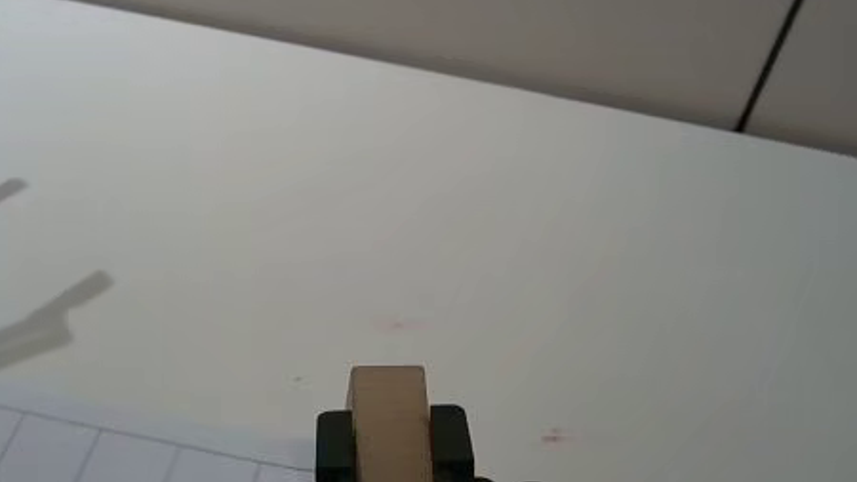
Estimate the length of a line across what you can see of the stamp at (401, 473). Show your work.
Real span ≈ 1.6 cm
Endpoints: (357, 476), (431, 472)
Span in pixels = √((431 − 357)² + (476 − 472)²) = 74 px
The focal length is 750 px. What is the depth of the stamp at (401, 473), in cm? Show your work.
Depth = focal length × real span ÷ span in pixels = 750 × 1.6 ÷ 74 = 16.2 cm
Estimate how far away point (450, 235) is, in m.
0.357
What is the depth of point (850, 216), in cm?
36.4
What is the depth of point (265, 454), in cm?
28.8
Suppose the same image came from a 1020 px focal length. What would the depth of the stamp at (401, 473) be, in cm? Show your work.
Depth = focal length × real span ÷ span in pixels = 1020 × 1.6 ÷ 74 = 22.1 cm
